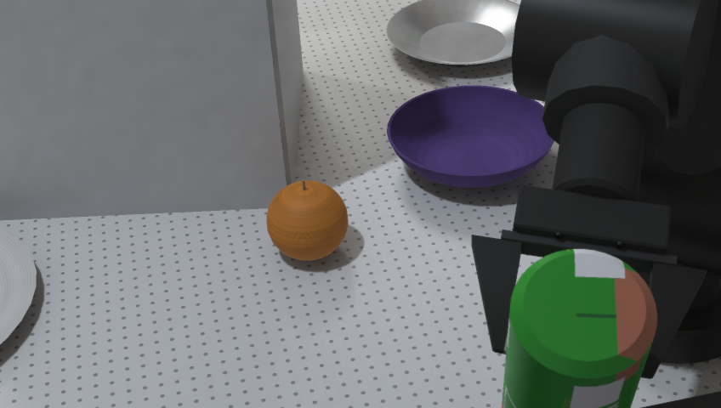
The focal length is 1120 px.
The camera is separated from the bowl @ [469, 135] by 116 centimetres.
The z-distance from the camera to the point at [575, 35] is 68 centimetres.
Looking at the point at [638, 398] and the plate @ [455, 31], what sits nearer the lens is the point at [638, 398].
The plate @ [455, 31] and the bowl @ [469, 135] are 23 centimetres apart.
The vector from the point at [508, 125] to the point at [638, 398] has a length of 38 centimetres.
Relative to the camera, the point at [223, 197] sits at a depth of 107 centimetres.
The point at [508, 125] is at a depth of 115 centimetres.
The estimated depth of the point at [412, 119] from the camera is 115 centimetres.
